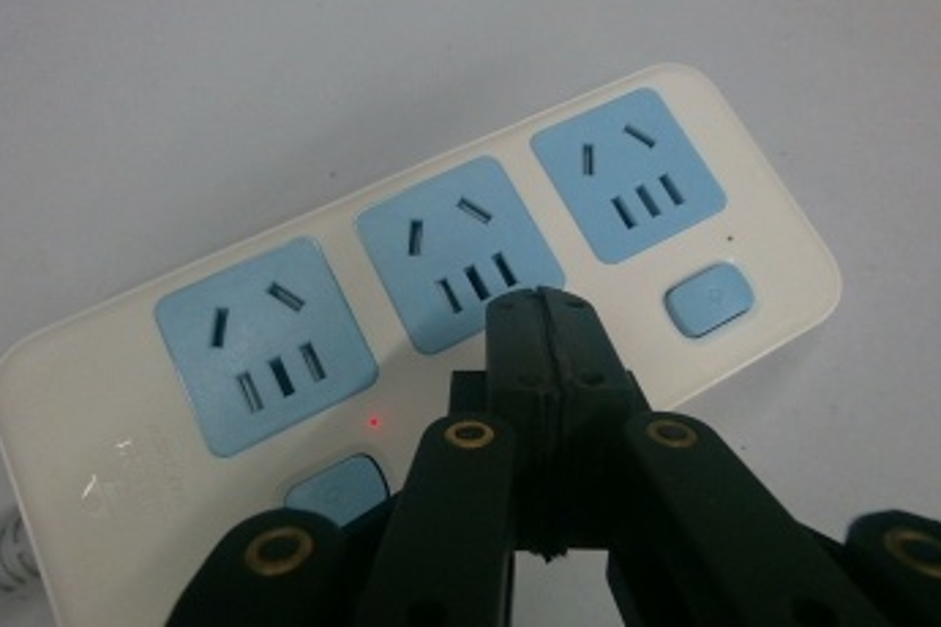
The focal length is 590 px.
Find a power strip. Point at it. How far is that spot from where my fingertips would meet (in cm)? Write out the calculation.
Where the fingertips would meet: pixel (530, 339), depth ≈ 11.4 cm
Power strip: pixel (424, 301), depth ≈ 11.9 cm
Forward = object depth - fingertip depth = 11.9 - 11.4 = 0.5 cm
Right of the fingertips ≈ -2.1 cm
Down from the fingertips ≈ -0.7 cm
Total distance = √(forward² + right² + down²) = √(0.5² + (-2.1)² + (-0.7)²) = 2.3 cm
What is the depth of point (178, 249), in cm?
15.1
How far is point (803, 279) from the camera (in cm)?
13.0
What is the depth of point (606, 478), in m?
0.077
